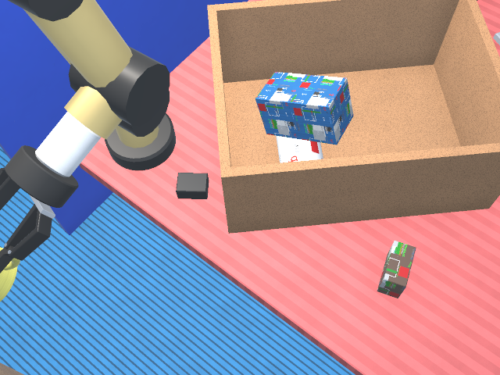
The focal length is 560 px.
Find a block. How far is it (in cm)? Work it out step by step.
Pixel: (192, 186)
Edge pixels: (176, 185), (208, 185)
Apparent size = 208 − 176 = 32 px
Real size ≈ 4.8 cm
Distance = focal length × real size / apparent size = 560 × 4.8 / 32 = 84.0 cm
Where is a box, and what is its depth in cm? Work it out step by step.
Pixel: (305, 107)
Edge pixels: (257, 103), (352, 112)
Apparent size = √((352 − 257)² + (112 − 103)²) = 95 px
Real size ≈ 13.7 cm
Distance = focal length × real size / apparent size = 560 × 13.7 / 95 = 80.8 cm
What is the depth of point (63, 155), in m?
0.680
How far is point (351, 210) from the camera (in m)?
0.809
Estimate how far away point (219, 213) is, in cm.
85.5
